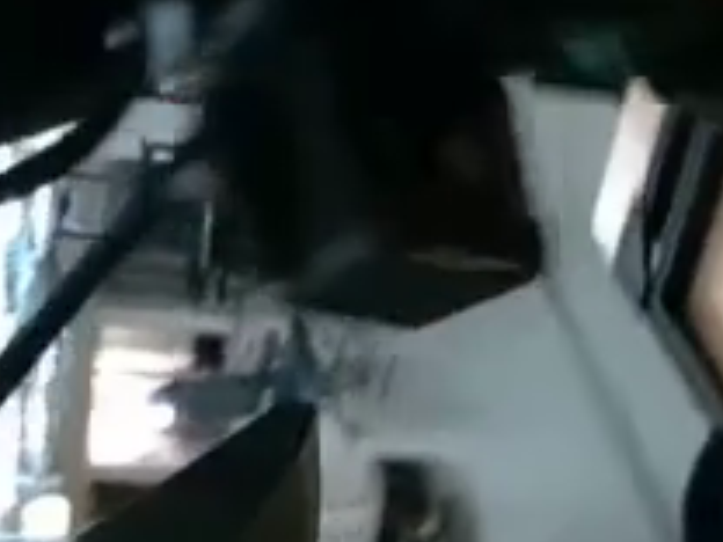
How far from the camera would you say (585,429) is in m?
3.314

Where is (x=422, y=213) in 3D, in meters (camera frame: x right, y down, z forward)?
(0.011, -0.010, 0.193)

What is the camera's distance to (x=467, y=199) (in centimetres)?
19.9

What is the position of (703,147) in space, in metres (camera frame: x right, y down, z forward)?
(0.223, -0.081, 0.716)

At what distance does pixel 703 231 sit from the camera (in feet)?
2.392

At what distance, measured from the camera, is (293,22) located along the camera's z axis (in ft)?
0.637

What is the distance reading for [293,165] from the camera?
0.195 metres

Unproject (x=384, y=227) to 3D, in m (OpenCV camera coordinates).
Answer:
(0.004, -0.007, 0.188)

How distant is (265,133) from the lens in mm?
198

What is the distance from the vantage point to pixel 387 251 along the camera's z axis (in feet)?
0.618

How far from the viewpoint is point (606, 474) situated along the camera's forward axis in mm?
3114

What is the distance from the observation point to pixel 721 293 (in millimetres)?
707
